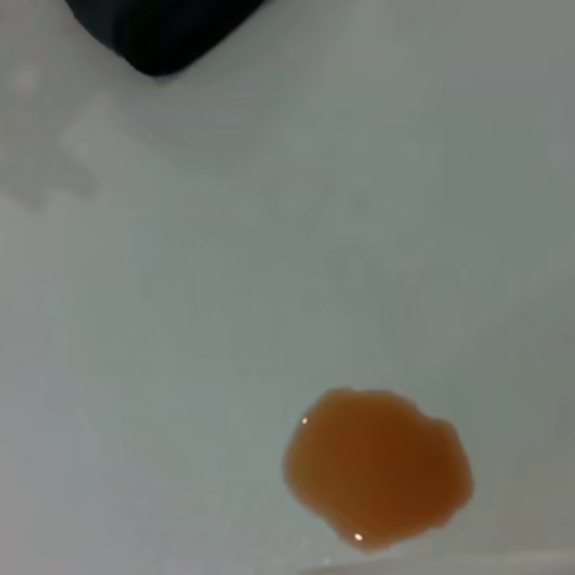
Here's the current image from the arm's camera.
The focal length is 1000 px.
**Question:** Which way must the camera pan, left or right, for the blotch to leave the frame without ever passing the middle?
**Answer:** left

**Question:** In a left-to-right mirrored copy of this picture, which half holds the blotch: right or left?
**Answer:** left

